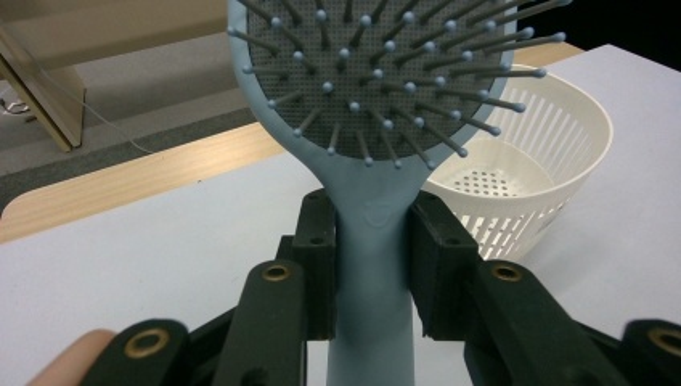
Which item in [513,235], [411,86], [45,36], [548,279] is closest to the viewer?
[411,86]

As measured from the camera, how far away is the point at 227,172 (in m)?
0.358

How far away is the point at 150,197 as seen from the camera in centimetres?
36.8

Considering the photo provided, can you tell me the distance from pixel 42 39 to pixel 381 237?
1668 millimetres

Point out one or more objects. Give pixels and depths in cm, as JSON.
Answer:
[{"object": "hairbrush", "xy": [373, 242], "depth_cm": 8.9}]

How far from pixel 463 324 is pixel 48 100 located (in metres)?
1.819

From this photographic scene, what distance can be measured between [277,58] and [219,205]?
0.272 m

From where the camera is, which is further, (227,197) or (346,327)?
(227,197)

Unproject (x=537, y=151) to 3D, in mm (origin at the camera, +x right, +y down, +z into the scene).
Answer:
(169, -36, 299)

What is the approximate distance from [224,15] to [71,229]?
1422mm

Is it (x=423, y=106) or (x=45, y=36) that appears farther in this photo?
(x=45, y=36)

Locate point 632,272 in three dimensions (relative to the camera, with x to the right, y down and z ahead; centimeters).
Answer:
(22.6, 6.1, 26.9)

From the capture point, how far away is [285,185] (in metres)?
0.342

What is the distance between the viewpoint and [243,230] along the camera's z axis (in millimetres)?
305

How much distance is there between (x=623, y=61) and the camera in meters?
0.482

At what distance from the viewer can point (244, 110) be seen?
5.487 ft

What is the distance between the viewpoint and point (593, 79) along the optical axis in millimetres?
456

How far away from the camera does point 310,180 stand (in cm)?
34.6
